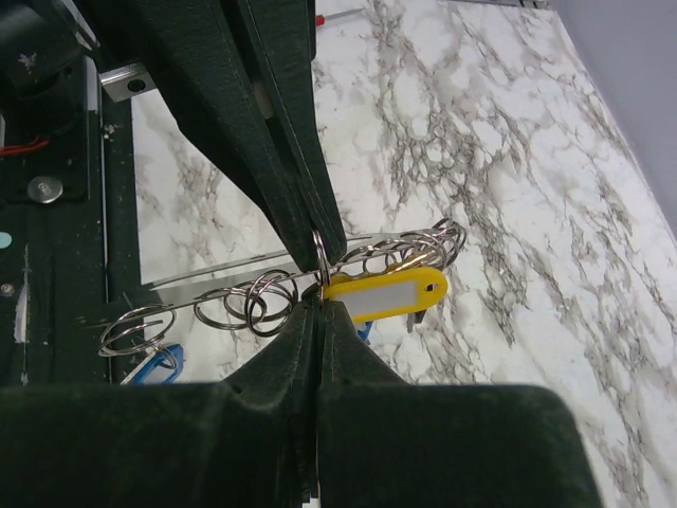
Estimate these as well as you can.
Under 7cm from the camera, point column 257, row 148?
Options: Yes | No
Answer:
No
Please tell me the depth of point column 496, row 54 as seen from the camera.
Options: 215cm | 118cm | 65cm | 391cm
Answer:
65cm
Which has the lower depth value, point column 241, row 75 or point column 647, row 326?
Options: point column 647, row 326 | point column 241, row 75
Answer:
point column 241, row 75
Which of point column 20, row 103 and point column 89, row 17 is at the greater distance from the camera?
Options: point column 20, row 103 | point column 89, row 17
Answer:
point column 20, row 103
